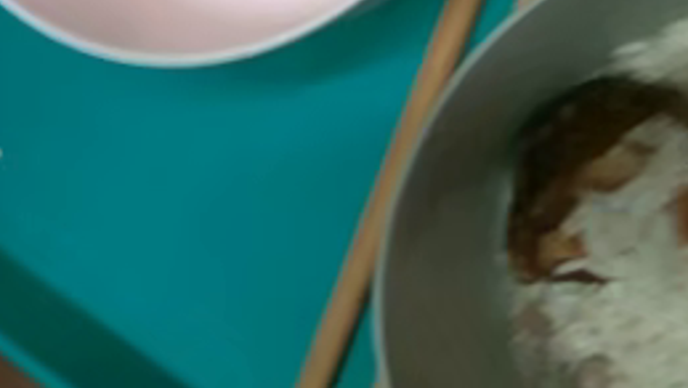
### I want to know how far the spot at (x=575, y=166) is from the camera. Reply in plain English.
The z-distance from the camera to the spot at (x=575, y=166) is 15.7 centimeters.

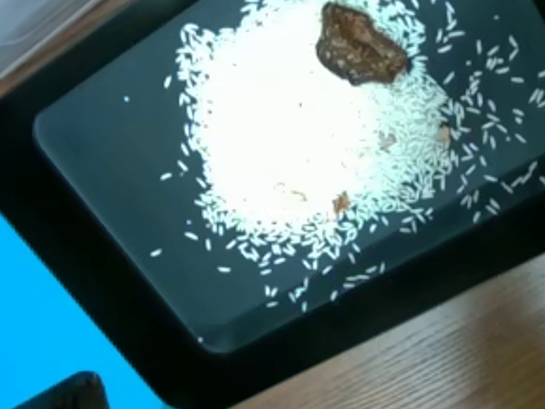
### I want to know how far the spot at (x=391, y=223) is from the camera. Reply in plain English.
The z-distance from the camera to the spot at (x=391, y=223) is 31.3 centimeters.

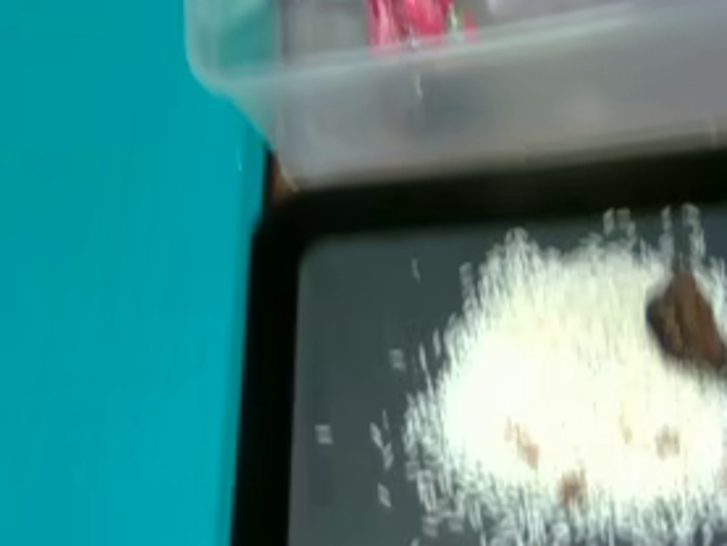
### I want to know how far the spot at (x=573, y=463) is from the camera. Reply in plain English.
The z-distance from the camera to the spot at (x=573, y=463) is 34.5 centimeters.

